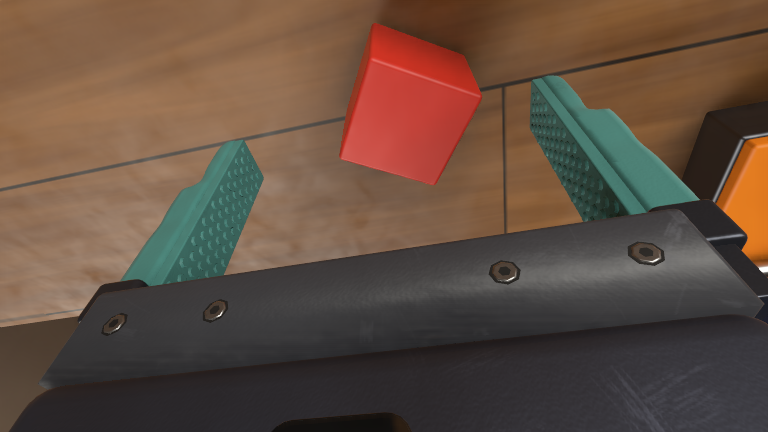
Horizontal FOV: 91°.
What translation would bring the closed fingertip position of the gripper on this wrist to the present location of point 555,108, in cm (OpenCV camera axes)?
(5.3, 0.0, -3.3)

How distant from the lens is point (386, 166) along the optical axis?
17.9 centimetres

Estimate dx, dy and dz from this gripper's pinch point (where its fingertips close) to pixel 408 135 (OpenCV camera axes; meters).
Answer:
(0.011, -0.003, 0.018)

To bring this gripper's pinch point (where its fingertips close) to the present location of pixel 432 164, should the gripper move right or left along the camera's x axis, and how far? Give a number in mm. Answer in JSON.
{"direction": "right", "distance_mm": 23}

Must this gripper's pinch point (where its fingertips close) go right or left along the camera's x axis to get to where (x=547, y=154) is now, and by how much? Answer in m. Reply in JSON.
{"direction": "right", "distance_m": 0.056}

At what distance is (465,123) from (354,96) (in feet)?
0.171

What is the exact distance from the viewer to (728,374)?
0.042 m

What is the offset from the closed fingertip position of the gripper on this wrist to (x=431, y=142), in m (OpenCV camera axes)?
(0.021, 0.000, 0.021)

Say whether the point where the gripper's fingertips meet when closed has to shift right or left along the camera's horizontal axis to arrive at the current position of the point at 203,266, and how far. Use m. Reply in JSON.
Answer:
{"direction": "left", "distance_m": 0.054}

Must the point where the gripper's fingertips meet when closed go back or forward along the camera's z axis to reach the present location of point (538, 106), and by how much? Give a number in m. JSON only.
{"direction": "back", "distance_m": 0.021}

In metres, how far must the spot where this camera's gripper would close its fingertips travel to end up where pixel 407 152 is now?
0.027

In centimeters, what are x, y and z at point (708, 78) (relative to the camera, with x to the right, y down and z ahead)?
(17.3, -7.3, 20.1)

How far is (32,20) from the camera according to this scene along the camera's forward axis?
18.3 centimetres

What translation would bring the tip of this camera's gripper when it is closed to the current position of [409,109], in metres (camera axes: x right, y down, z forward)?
(0.011, -0.012, 0.010)

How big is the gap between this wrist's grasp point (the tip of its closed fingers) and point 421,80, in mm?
26

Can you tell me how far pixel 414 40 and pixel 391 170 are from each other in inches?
2.51

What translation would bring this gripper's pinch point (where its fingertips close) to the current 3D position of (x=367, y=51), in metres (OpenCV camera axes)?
(-0.007, -0.038, 0.013)

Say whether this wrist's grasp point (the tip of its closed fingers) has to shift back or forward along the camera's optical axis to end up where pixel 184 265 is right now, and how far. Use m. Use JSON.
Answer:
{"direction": "back", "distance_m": 0.045}

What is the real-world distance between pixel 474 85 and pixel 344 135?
0.201 feet

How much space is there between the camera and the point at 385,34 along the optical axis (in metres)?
0.173
